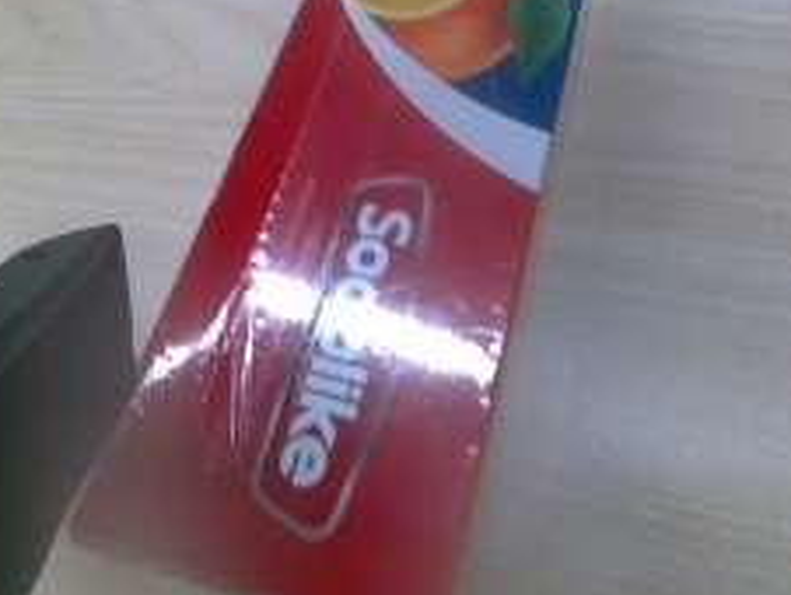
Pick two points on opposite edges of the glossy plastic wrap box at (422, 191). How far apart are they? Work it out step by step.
True span ~ 4.9 cm
Opposite edges: (238, 149), (535, 217)
Span in the image = sqrt((535 - 238)**2 + (217 - 149)**2) = 305 px
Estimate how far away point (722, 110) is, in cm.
18.3
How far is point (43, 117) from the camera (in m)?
0.202
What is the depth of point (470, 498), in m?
0.098
